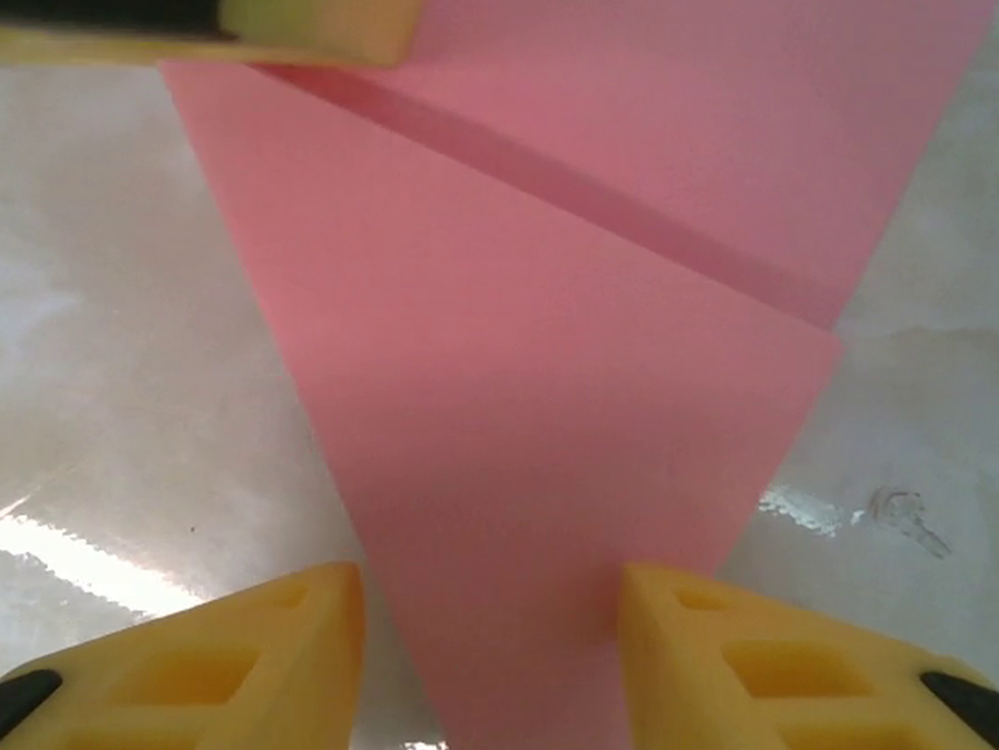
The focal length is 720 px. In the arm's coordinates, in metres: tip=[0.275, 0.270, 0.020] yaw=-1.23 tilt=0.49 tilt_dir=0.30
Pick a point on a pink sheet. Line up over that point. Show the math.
Pink sheet: pixel (547, 408)
Going straight down, the gripper lands at: (490, 575)
Gap right in the image ≈ 0.008 m
Gap up in the image ≈ 0.024 m
Image right, in the arm's axes = (cos(yaw), sin(yaw)) = (cos(-1.23), sin(-1.23)) = (0.334, -0.942)
Image up, in the arm's axes = (-sin(yaw), cos(yaw)) = (0.942, 0.334)
Move = gap right × image right + gap up × image up = 0.008 × (0.334, -0.942) + 0.024 × (0.942, 0.334) = (0.025, 0.000) m
Target = tip + move = (0.275, 0.270) + (0.025, 0.000) = (0.300, 0.270) m
Length of the move = √(0.025² + 0.000²) = 0.025 m
Lined up before moving (within 0.02 m)? 0.025 ≥ 0.02, so no
